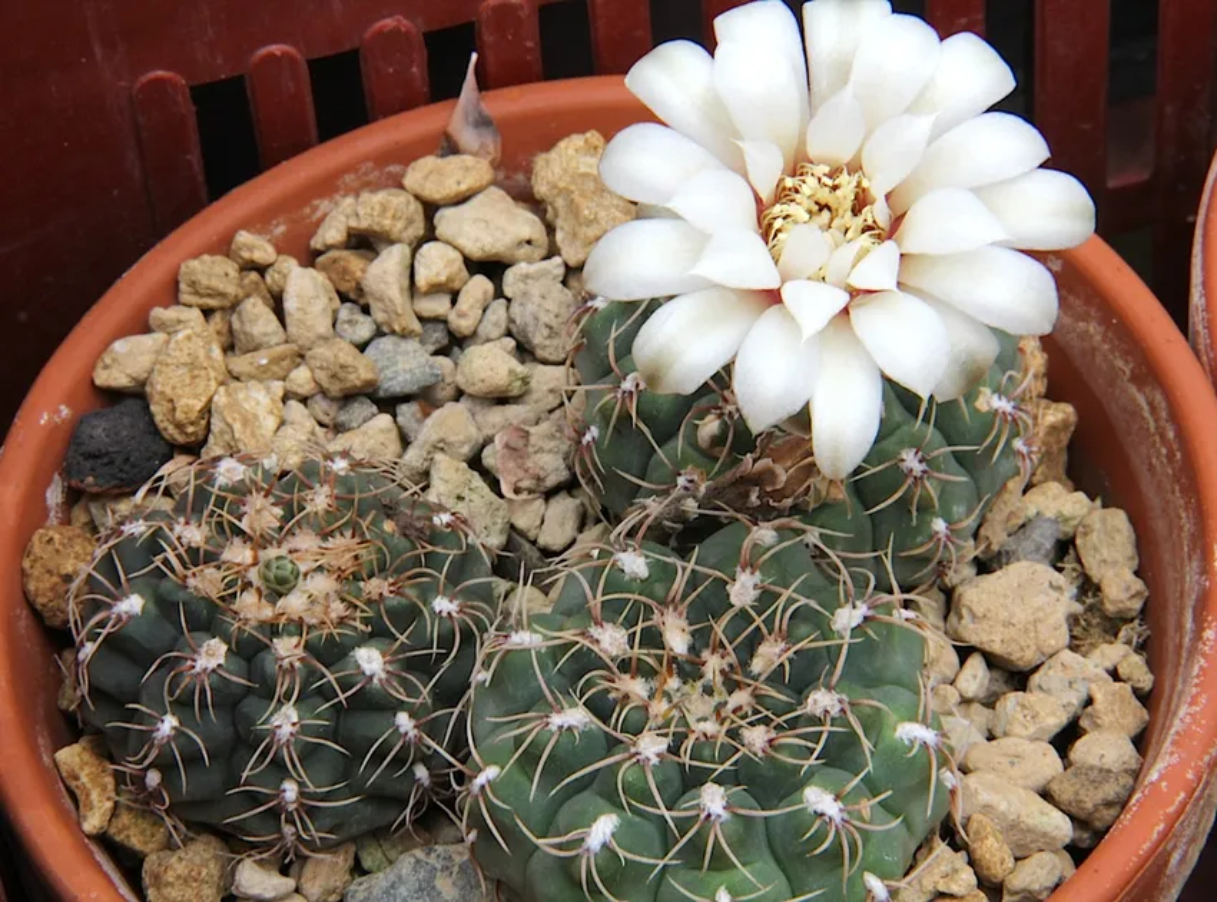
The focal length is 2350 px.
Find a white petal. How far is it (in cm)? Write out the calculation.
Position in the image: (845, 401)
Edges: (842, 478), (846, 319)
Size in pixels = √((846 − 842)² + (478 − 319)²) = 159 px
Physical size ≈ 1.6 cm
Distance = focal length × physical size ÷ size in pixels = 2350 × 1.6 ÷ 159 = 23.6 cm
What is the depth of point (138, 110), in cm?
30.8
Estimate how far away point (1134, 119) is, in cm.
35.8
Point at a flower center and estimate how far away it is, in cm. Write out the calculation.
Position in the image: (822, 208)
Edges: (760, 215), (874, 206)
Size in pixels = √((874 − 760)² + (215 − 206)²) = 114 px
Physical size ≈ 1.2 cm
Distance = focal length × physical size ÷ size in pixels = 2350 × 1.2 ÷ 114 = 24.7 cm
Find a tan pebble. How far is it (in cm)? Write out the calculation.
Position in the image: (577, 195)
Edges: (567, 136), (586, 259)
Size in pixels = √((586 − 567)² + (259 − 136)²) = 124 px
Physical size ≈ 1.7 cm
Distance = focal length × physical size ÷ size in pixels = 2350 × 1.7 ÷ 124 = 32.2 cm
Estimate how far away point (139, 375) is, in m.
0.297
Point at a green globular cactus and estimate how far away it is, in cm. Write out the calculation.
Position in the image: (856, 513)
Edges: (577, 423), (1028, 474)
Size in pixels = √((1028 − 577)² + (474 − 423)²) = 454 px
Physical size ≈ 5.1 cm
Distance = focal length × physical size ÷ size in pixels = 2350 × 5.1 ÷ 454 = 26.4 cm
